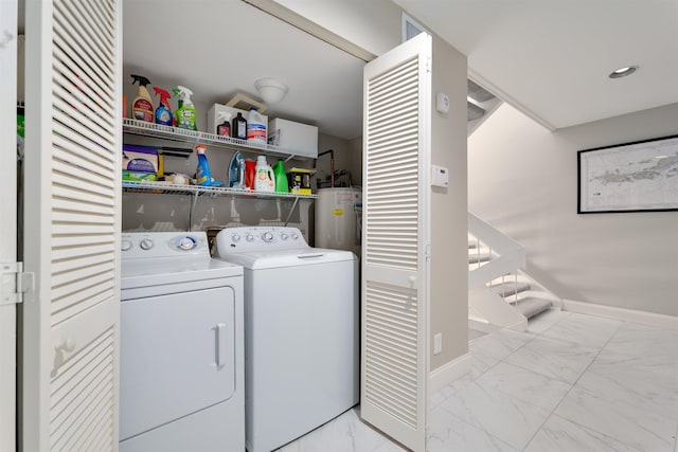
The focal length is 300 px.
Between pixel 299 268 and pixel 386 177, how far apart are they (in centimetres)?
64

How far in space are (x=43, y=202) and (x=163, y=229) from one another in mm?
1422

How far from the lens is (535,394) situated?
1886mm

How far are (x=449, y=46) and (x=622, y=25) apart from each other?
1.05 metres

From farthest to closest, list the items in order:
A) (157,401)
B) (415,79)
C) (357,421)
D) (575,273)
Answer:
(575,273)
(357,421)
(415,79)
(157,401)

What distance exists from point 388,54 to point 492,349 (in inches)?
97.0

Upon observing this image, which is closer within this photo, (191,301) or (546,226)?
(191,301)

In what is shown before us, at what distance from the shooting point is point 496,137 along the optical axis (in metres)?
4.27

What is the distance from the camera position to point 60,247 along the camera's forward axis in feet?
2.33

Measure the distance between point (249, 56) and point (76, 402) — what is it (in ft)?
5.41

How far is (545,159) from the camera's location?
3871 mm

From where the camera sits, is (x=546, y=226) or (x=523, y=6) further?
(x=546, y=226)

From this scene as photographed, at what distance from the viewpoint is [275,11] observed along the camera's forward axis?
129 centimetres

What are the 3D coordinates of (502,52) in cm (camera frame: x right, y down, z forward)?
(117, -124, 214)

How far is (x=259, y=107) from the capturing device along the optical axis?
207 cm

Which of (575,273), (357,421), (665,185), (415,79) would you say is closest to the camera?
(415,79)

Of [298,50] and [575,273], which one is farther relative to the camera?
[575,273]

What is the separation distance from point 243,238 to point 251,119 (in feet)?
2.62

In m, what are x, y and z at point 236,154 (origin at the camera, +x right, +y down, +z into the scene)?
(-0.70, -0.49, 2.04)

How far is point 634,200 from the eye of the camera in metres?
3.28

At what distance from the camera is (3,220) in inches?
23.1

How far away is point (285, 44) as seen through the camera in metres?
1.55

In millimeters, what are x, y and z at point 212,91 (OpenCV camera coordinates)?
(-853, -906, 2014)
